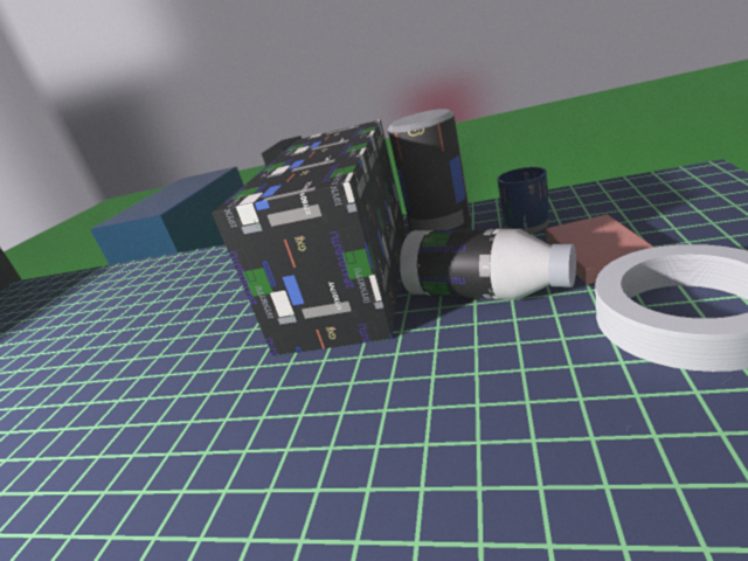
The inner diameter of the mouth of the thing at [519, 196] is 4.2 cm.
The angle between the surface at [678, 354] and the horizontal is 90 degrees.
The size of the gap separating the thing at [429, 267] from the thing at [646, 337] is 1.7 cm.
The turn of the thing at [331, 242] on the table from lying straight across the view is 84 degrees.
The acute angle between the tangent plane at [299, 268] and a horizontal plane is 90 degrees.
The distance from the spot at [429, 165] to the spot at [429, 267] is 13.1 cm.
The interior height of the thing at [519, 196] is 4.7 cm.
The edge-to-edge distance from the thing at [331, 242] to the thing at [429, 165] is 1.0 cm.
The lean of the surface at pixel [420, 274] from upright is 8 degrees.
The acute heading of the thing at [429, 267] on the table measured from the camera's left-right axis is 30 degrees.
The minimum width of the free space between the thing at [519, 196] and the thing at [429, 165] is 3.4 cm.
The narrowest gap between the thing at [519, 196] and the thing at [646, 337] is 12.3 cm.
